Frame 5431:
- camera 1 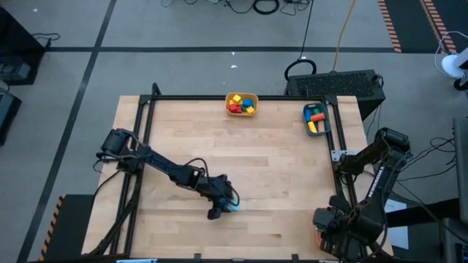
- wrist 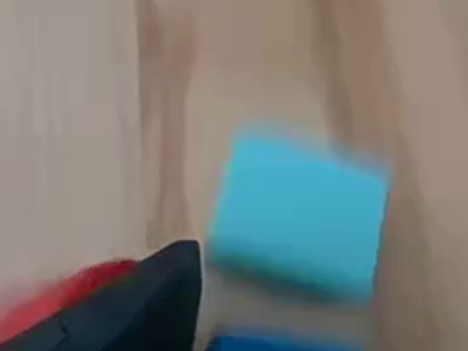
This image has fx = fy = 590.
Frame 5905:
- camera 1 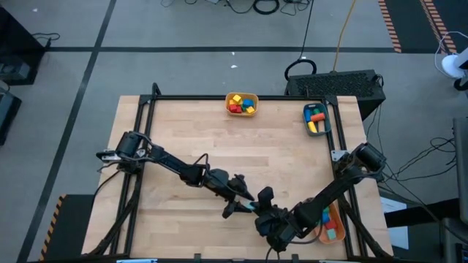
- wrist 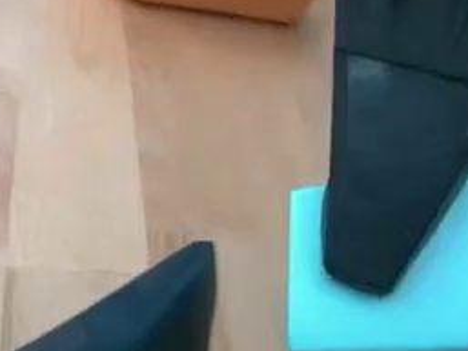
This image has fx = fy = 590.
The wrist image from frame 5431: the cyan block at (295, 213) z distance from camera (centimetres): 11.8
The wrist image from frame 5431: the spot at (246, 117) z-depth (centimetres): 14.3
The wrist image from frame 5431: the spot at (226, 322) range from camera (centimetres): 12.6
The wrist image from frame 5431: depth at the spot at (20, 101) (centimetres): 13.3
